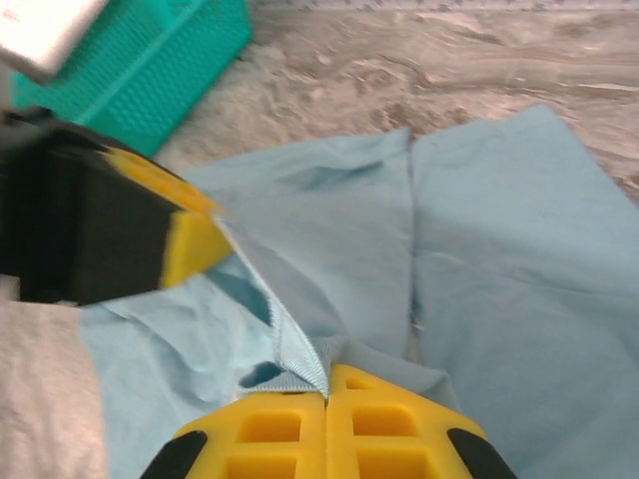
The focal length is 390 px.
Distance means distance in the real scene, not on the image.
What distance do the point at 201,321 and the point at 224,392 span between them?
0.210 ft

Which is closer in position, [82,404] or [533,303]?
[533,303]

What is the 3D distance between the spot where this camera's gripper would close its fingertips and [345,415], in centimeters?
2.5

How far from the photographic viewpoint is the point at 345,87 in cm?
46.3

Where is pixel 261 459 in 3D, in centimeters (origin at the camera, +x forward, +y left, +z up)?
(5.9, 0.9, -3.3)

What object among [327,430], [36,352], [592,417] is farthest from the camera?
[36,352]

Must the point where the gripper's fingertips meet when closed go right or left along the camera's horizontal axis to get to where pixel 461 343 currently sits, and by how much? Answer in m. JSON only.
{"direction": "right", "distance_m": 0.094}

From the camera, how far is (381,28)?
0.506 m

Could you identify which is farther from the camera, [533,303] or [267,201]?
[267,201]

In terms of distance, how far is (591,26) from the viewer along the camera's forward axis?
1.278 feet

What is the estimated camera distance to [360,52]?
1.616 feet

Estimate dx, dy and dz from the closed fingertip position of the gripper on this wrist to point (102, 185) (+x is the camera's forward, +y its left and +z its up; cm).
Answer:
(4.5, 7.9, 5.5)

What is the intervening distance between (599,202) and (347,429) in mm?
306

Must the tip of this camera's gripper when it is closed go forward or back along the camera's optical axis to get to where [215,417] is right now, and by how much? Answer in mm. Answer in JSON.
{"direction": "back", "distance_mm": 24}

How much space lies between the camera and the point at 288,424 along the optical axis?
72mm

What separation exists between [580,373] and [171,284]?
0.239 metres

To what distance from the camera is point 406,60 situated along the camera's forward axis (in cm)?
45.5

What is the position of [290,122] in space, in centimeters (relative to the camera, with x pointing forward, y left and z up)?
(46.1, 3.6, 13.9)

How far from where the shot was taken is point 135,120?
463 mm

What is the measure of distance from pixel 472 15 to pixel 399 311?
1.289 feet

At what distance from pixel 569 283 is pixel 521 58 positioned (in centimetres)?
25.9

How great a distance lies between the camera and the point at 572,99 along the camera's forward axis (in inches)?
13.77

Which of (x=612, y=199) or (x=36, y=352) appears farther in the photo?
(x=36, y=352)

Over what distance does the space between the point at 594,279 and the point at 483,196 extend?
99 millimetres

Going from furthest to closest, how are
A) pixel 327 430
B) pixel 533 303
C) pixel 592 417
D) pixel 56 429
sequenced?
pixel 56 429 > pixel 533 303 > pixel 592 417 > pixel 327 430

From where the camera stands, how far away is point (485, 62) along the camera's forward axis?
1.349 feet

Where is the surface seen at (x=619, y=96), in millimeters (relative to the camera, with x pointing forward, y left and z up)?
(335, -259, 125)
